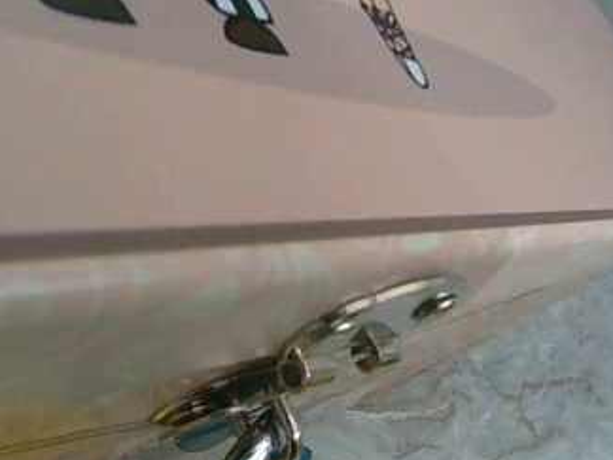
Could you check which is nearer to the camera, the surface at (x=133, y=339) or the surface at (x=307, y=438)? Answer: Looks like the surface at (x=133, y=339).
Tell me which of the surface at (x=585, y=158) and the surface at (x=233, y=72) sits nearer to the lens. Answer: Going with the surface at (x=233, y=72).
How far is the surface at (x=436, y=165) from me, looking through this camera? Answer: 0.075 m, roughly.
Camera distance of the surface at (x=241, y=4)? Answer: The depth is 0.067 m.
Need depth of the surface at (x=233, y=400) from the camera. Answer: Roughly 0.078 m.
